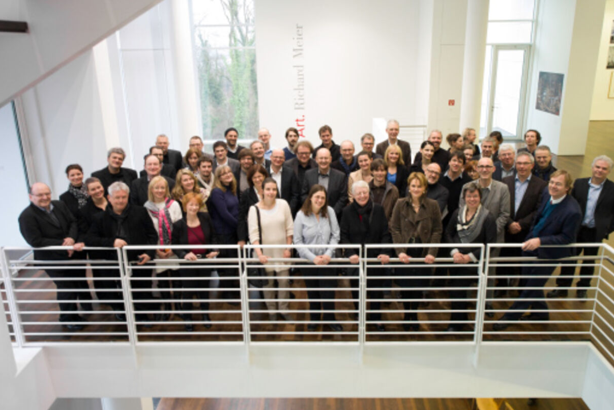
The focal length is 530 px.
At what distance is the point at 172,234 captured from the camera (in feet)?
14.7

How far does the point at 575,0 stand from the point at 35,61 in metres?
10.5

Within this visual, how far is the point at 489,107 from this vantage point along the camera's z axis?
12642 mm

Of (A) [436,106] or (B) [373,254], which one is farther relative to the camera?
(A) [436,106]

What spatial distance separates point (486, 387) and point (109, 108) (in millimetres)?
5482

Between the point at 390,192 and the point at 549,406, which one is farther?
the point at 549,406

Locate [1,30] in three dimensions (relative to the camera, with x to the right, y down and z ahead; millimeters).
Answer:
(-1417, -808, 2460)

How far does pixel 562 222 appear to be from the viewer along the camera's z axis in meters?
4.07

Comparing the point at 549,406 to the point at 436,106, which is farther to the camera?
the point at 436,106

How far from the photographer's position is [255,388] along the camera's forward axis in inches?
173

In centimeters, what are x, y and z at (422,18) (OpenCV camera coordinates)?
(210, -339, 952)

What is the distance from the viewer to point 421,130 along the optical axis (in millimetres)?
9789

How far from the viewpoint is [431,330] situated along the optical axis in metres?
4.47

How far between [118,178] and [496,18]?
10313mm

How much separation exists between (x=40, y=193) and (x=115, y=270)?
90cm

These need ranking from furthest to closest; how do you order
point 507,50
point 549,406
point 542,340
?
point 507,50
point 549,406
point 542,340

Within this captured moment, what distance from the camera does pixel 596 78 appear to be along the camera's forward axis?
1505cm

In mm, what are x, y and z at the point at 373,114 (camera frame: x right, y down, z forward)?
(1301, -1758, 10279)

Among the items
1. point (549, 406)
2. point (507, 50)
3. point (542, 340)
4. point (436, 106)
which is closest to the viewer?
point (542, 340)

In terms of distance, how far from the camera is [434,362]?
4.29m

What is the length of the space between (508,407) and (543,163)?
3.37 meters

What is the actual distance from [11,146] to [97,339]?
3.25m

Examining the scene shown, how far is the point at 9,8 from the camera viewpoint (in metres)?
2.52
